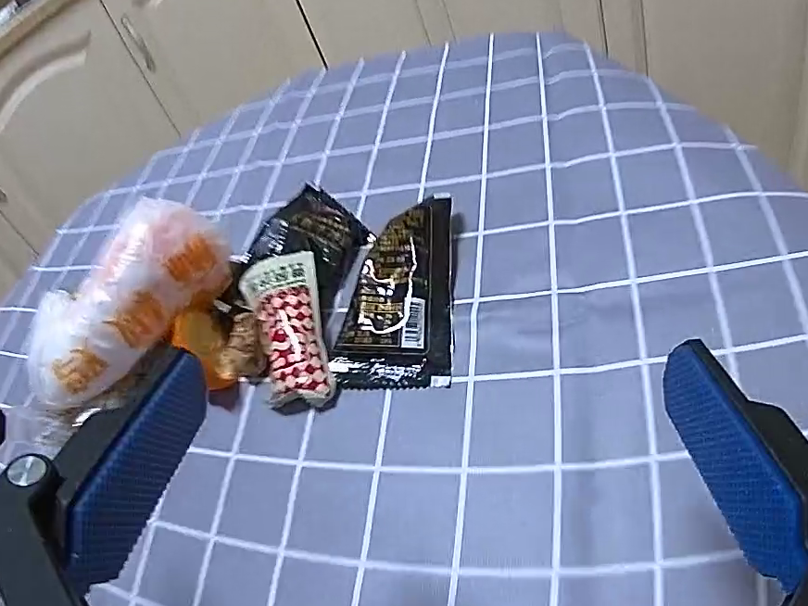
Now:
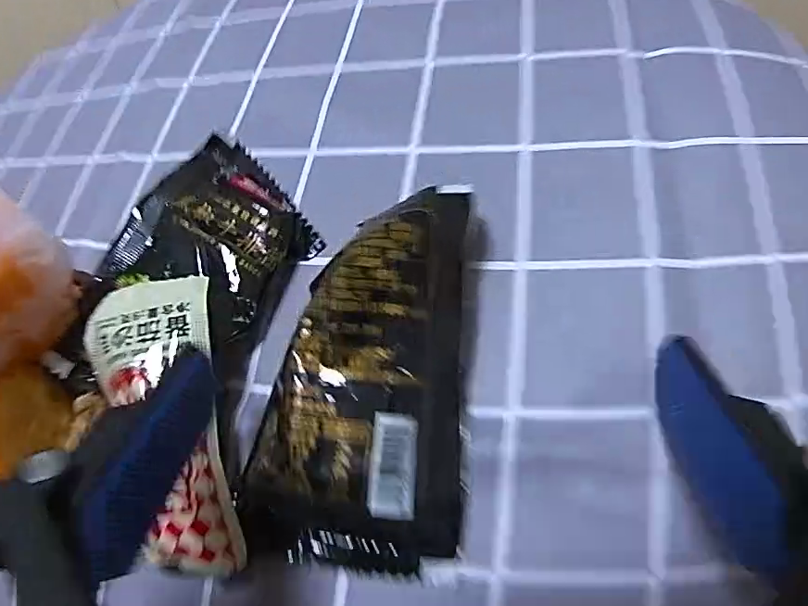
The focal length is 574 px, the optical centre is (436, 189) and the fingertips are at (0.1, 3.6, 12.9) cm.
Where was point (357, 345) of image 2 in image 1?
[394, 267]
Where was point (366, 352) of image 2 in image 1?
[399, 270]
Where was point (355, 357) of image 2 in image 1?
[393, 273]
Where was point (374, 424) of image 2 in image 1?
[404, 304]
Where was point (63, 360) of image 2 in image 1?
[224, 304]
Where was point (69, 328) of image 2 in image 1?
[228, 286]
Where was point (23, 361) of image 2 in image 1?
[199, 305]
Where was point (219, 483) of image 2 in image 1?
[320, 347]
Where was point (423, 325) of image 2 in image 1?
[427, 256]
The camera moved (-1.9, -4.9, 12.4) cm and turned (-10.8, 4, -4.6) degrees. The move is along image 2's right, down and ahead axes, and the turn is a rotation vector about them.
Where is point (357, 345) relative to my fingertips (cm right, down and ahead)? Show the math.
In image 1: (394, 267)
Lens distortion: small
Without the rotation = (394, 267) rotated by (10.8, -4, 4.6) degrees = (352, 153)
Shift in y = 153 - 345 = -192 px
Pixels from centre = 153 - 189 = -36 px
Depth = (focal length * move down - pixels from centre * move ahead) / shift = (574 * (-4.9) - (-36) * 12.4) / (-192) = (-2812.6 - (-446.4)) / (-192) = -2366.2 / (-192) = 12.3 cm
Right of the camera: about -1.8 cm
Down from the camera: about 3.5 cm
Offset = (right, down, depth) - fingertips = (-1.8, 3.5, 12.3) - (0.1, 3.6, 12.9) = (-1.9, -0.1, -0.6) cm
If I closed now, would that point be between the fingertips? yes
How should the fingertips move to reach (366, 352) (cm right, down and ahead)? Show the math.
In image 1: (399, 270)
Lens distortion: small
Without the rotation = (399, 270) rotated by (10.8, -4, 4.6) degrees = (357, 157)
Shift in y = 157 - 352 = -195 px
Pixels from centre = 157 - 189 = -32 px
Depth = (focal length * move down - pixels from centre * move ahead) / shift = (574 * (-4.9) - (-32) * 12.4) / (-195) = (-2812.6 - (-396.8)) / (-195) = -2415.8 / (-195) = 12.4 cm
Right of the camera: about -1.6 cm
Down from the camera: about 3.7 cm
Offset = (right, down, depth) - fingertips = (-1.6, 3.7, 12.4) - (0.1, 3.6, 12.9) = (-1.7, 0.1, -0.5) cm
If I closed now, would that point be between the fingertips? yes
